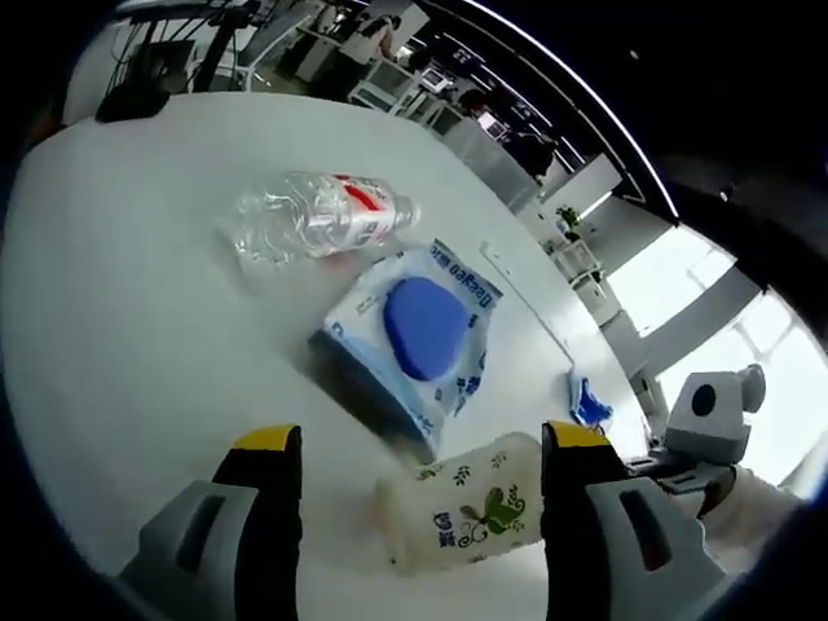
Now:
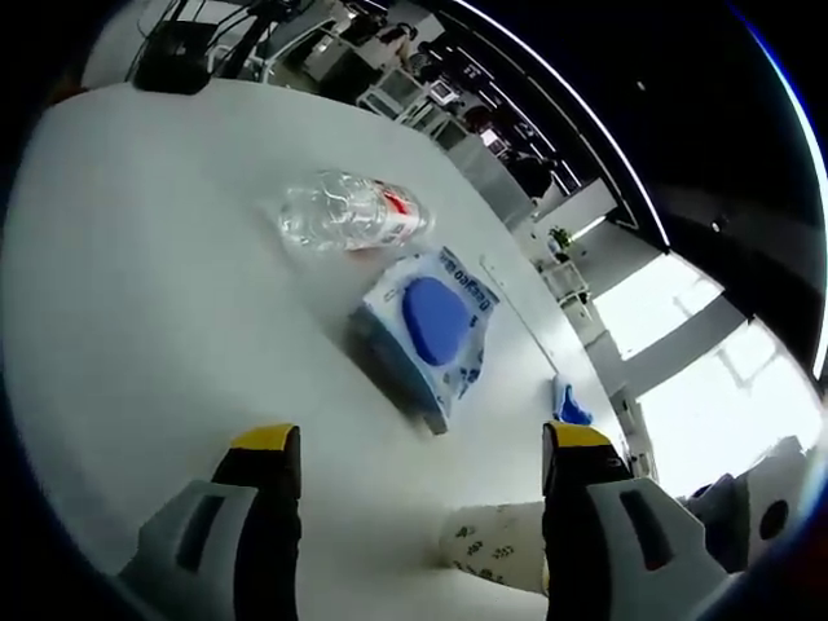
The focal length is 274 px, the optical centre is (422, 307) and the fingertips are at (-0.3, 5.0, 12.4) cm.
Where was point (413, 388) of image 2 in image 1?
[392, 416]
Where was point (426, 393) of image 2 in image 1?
[407, 423]
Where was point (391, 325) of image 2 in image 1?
[366, 342]
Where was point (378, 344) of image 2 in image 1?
[346, 369]
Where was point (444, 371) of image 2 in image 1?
[436, 386]
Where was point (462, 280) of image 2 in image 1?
[458, 274]
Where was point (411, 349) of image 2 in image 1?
[393, 368]
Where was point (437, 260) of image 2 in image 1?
[428, 255]
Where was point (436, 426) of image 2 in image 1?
[423, 456]
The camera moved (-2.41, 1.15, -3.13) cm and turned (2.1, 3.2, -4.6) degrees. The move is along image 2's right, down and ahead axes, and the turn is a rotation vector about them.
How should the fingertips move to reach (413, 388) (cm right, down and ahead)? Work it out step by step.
In image 1: (392, 416)
Lens distortion: small
Corrected for the turn = (392, 416) rotated by (-2.1, -3.2, 4.6) degrees = (367, 425)
Parallax in x = 367 - 413 = -46 px
Pixels from centre = 367 - 422 = -55 px
Depth = (focal length × move right - pixels from centre × move ahead) / parallax = (274 × (-2.41) - (-55) × (-3.13)) / (-46) = (-660.34 - 172.15) / (-46) = -832.49 / (-46) = 18.1 cm
Right of the camera = (x - centre x) × depth / focal length = (413 - 422) × 18.1 / 274 = -0.6 cm
Down from the camera = (y - centre y) × depth / focal length = (388 - 307) × 18.1 / 274 = 5.4 cm
From the fingertips = (right, down, depth) - fingertips = (-0.6, 5.4, 18.1) - (-0.3, 5.0, 12.4) = (-0.3, 0.4, 5.7) cm
Between the fingers? no
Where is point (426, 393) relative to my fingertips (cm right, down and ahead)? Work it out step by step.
In image 1: (407, 423)
Lens distortion: small
Corrected for the turn = (407, 423) rotated by (-2.1, -3.2, 4.6) degrees = (381, 433)
Parallax in x = 381 - 426 = -45 px
Pixels from centre = 381 - 422 = -41 px
Depth = (focal length × move right - pixels from centre × move ahead) / parallax = (274 × (-2.41) - (-41) × (-3.13)) / (-45) = (-660.34 - 128.33) / (-45) = -788.67 / (-45) = 17.5 cm
Right of the camera ≈ 0.3 cm
Down from the camera ≈ 5.7 cm
From the fingertips = (right, down, depth) - fingertips = (0.3, 5.7, 17.5) - (-0.3, 5.0, 12.4) = (0.6, 0.7, 5.1) cm
Between the fingers? no
